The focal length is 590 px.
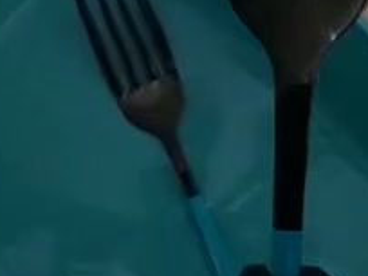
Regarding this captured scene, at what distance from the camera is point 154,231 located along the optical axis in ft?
0.65

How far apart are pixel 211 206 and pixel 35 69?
73mm

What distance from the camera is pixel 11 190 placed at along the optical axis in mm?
195

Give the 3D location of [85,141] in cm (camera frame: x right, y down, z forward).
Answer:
(-3.2, 0.2, 19.8)

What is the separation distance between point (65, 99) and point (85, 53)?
0.02 metres

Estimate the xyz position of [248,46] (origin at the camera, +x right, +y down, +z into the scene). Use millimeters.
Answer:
(22, -31, 201)

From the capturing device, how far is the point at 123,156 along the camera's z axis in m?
0.20

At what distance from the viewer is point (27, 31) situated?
19.9 cm

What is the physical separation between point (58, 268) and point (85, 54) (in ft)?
0.23

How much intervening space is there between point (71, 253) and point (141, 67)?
6.6 centimetres

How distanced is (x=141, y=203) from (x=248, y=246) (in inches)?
1.53

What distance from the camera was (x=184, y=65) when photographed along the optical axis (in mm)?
200

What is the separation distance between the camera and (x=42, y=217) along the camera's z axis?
195 mm

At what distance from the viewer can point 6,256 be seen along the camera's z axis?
7.61 inches

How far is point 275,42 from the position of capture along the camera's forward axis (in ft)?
0.30

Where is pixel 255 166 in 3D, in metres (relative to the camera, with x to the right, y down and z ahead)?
(0.025, 0.010, 0.199)

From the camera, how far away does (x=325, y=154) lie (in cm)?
20.0

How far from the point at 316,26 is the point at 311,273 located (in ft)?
0.13
